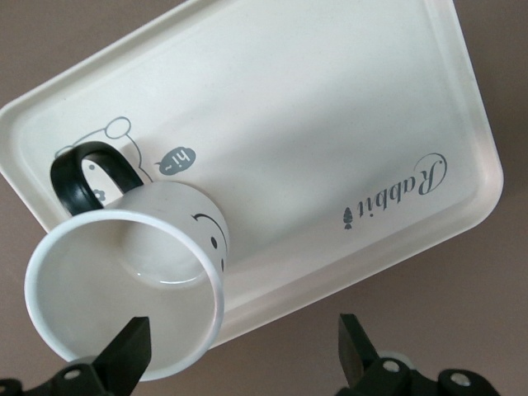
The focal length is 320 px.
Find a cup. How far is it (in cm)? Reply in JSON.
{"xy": [145, 255], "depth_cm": 23.6}
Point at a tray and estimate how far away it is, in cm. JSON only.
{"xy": [328, 121], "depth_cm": 22.2}
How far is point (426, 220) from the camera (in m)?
0.244
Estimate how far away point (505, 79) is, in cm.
21.9
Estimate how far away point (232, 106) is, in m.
0.216
